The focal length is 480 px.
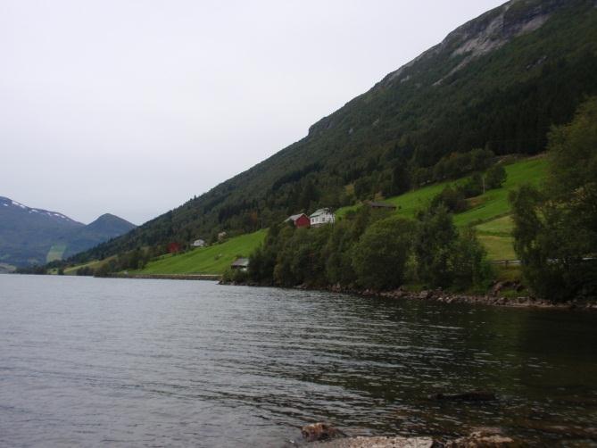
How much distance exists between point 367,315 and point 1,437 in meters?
46.5

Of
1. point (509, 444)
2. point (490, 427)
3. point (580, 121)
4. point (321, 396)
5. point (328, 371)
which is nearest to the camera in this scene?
point (509, 444)

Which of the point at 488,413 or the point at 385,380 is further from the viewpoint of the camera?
the point at 385,380

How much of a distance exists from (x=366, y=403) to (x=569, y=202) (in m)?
55.9

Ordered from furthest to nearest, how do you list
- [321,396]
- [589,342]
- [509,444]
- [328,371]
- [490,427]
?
[589,342]
[328,371]
[321,396]
[490,427]
[509,444]

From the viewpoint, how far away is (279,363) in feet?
108

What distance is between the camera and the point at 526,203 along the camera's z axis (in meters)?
71.2

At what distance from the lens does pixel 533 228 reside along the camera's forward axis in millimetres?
69812

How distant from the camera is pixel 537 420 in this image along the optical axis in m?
20.0

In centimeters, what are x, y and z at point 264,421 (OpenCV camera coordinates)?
(-147, 859, 2078)

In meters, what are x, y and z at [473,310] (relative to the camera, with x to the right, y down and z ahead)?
(23.95, 11.79, 65.44)

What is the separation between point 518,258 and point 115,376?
66.9 metres

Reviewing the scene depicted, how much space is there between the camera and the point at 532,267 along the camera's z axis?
68250 mm

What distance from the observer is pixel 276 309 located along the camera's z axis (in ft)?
233

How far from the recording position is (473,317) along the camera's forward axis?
5669cm

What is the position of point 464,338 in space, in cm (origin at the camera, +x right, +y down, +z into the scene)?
(1440, 995, 4147)

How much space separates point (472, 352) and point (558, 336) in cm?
1185

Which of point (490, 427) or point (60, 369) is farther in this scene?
point (60, 369)

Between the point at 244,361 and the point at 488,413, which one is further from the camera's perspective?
the point at 244,361

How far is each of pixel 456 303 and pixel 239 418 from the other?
61954mm

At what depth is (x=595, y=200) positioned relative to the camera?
210 feet

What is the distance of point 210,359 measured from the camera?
3494 centimetres

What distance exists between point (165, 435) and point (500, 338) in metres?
31.4
